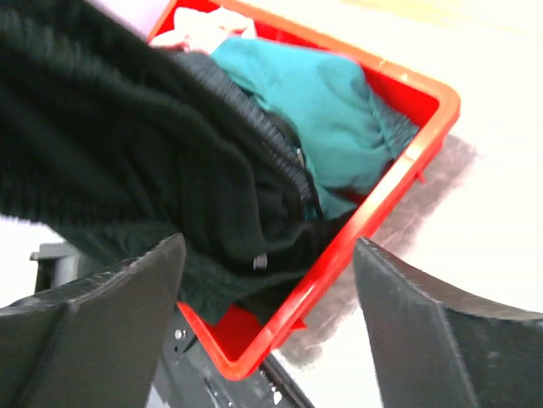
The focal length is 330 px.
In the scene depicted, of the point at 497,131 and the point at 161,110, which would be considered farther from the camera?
the point at 497,131

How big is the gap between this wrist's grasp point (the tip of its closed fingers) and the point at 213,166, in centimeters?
5.4

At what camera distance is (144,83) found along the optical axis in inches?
5.70

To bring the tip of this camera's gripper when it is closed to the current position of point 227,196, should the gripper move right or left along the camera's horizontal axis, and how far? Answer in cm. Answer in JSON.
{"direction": "left", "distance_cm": 2.3}

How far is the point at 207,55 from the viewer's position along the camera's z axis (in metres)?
0.37

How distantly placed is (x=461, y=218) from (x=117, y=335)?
284 millimetres

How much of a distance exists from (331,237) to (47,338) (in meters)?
0.26

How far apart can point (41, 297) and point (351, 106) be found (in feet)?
0.81

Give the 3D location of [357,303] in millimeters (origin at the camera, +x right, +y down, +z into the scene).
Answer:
(75, 95, 313)

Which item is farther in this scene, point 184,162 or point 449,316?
point 184,162

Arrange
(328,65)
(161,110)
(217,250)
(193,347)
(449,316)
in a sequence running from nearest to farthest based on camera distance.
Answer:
1. (449,316)
2. (161,110)
3. (217,250)
4. (328,65)
5. (193,347)

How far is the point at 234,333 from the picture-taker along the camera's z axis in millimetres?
314

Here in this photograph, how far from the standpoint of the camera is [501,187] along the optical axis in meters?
0.28

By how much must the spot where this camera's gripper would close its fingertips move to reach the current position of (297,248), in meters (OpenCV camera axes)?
(0.020, 0.017, 0.109)

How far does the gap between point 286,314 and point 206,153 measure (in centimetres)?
15.2

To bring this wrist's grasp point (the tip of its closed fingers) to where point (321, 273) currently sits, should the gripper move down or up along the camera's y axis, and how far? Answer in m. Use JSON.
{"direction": "down", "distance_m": 0.036}

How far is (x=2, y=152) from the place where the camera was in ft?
0.40

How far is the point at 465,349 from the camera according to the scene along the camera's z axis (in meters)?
0.06

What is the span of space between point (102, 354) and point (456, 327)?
8.0 cm

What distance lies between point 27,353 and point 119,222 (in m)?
0.10

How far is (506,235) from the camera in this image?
26.6cm

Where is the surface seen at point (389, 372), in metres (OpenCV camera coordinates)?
(0.032, 0.050, 0.097)

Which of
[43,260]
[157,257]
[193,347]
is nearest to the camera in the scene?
[157,257]

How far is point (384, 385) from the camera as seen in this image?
0.10m

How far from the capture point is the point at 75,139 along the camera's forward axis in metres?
0.14

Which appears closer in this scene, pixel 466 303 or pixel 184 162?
pixel 466 303

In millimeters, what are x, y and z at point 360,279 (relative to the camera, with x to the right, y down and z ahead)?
(33, 31, 133)
